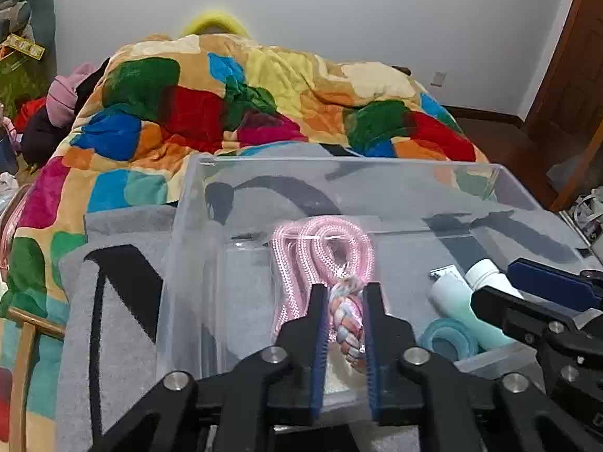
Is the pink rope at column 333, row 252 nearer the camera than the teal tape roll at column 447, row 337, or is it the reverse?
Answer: The teal tape roll
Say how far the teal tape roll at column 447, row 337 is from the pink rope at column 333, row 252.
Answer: 3.9 in
